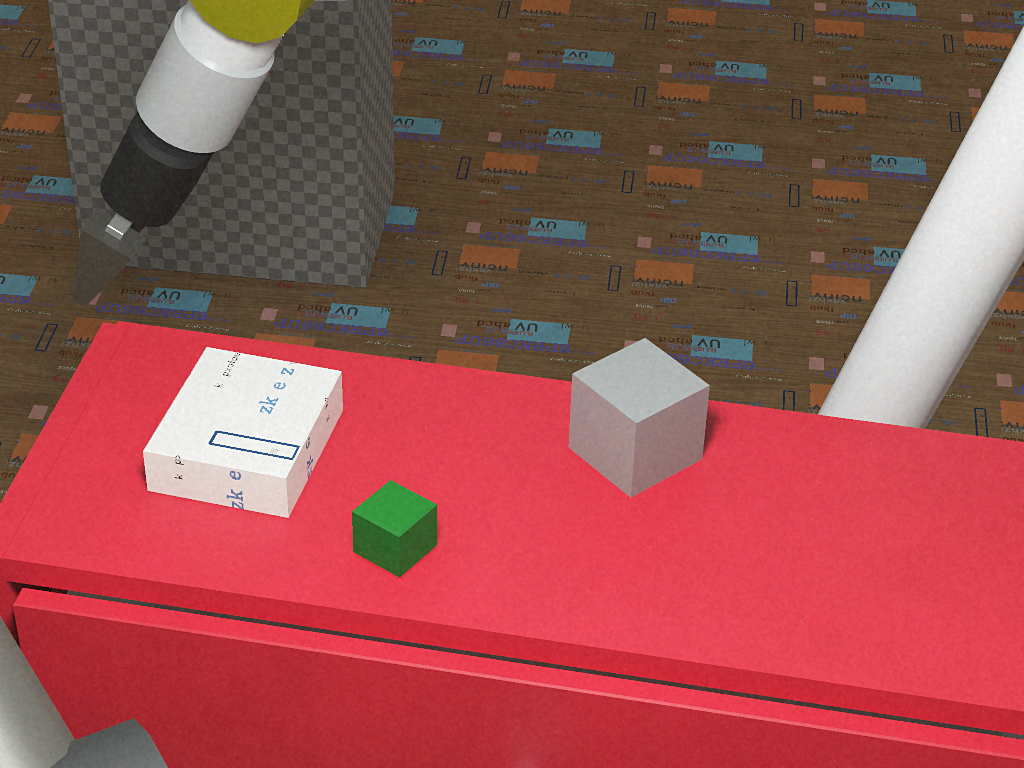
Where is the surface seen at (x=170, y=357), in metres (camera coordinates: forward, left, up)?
(1.101, 0.180, 0.014)

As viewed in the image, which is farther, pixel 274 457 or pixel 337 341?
pixel 337 341

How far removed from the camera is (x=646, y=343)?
1042 millimetres

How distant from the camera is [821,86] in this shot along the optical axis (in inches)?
135.92

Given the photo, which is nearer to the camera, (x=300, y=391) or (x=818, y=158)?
(x=300, y=391)

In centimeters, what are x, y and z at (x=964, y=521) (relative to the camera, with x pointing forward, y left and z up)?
(101.4, -21.9, -6.7)

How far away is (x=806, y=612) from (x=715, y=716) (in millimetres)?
67

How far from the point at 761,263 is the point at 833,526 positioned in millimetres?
2071

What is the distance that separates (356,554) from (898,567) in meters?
0.256

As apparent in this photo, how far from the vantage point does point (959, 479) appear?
103.9cm

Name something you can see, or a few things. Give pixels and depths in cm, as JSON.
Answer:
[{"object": "block", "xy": [394, 528], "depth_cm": 96.0}]

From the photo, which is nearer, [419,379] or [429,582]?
[429,582]

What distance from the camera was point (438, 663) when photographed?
957 mm

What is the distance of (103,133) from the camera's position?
2.871m

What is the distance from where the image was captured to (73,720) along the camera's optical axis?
3.365 feet

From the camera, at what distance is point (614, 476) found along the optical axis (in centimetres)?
102.7

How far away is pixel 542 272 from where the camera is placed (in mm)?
3027

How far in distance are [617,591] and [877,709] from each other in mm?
130
